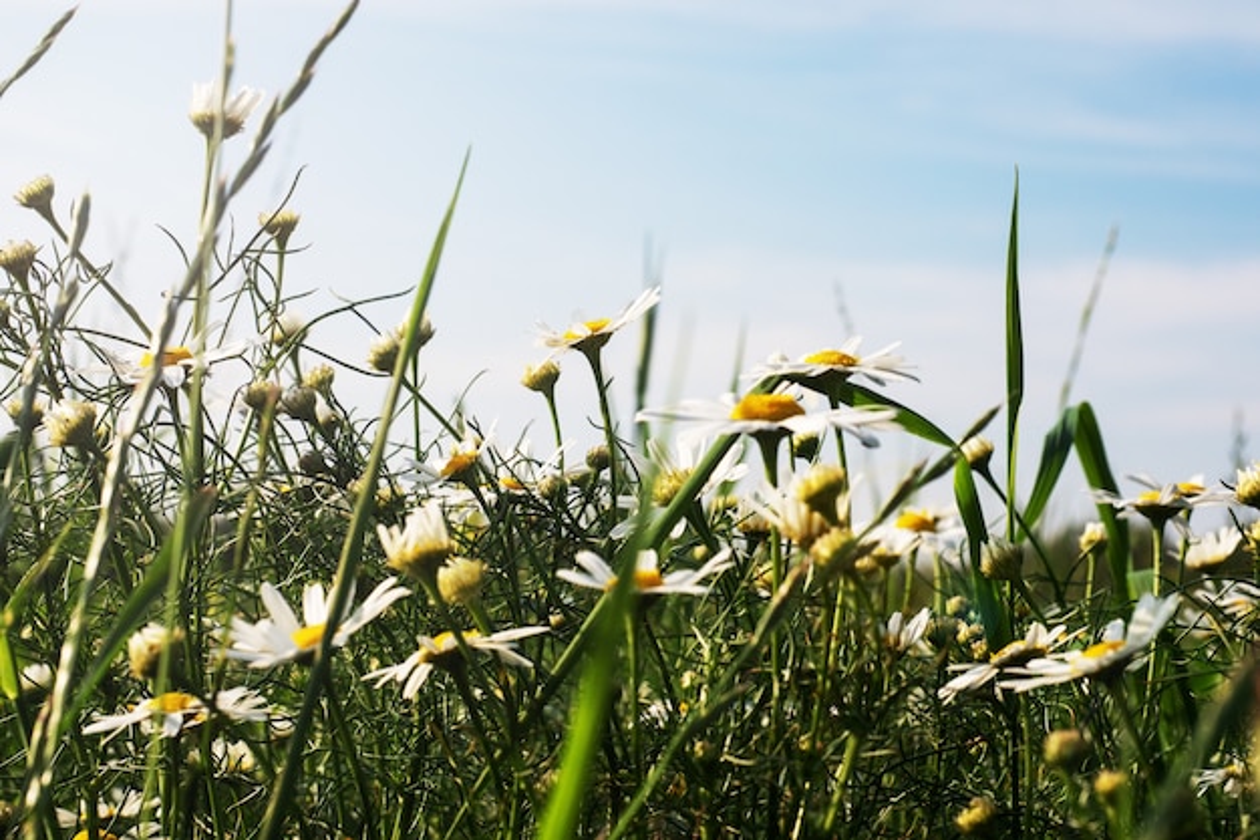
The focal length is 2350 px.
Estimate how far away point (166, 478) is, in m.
0.482
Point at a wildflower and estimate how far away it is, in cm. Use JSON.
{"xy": [769, 415], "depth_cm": 37.3}
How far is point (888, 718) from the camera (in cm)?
38.2
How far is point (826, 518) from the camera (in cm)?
33.1
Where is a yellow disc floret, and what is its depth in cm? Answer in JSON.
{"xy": [767, 407], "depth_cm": 37.4}
